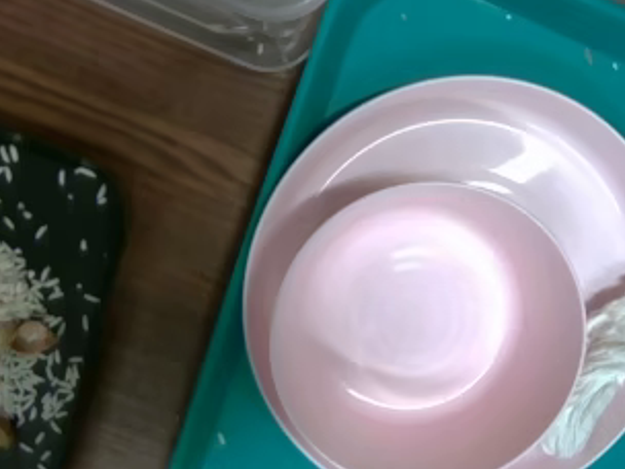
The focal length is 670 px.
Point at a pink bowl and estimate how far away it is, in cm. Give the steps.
Pixel: (428, 323)
Edge pixels: (281, 287), (572, 384)
Size in pixels = √((572 − 281)² + (384 − 287)²) = 307 px
True size ≈ 12.2 cm
Depth = focal length × true size / size in pixels = 670 × 12.2 / 307 = 26.6 cm
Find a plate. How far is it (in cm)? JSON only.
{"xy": [492, 132], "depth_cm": 27.5}
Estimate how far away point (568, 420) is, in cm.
29.2
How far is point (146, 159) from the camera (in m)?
0.275
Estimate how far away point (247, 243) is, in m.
0.270
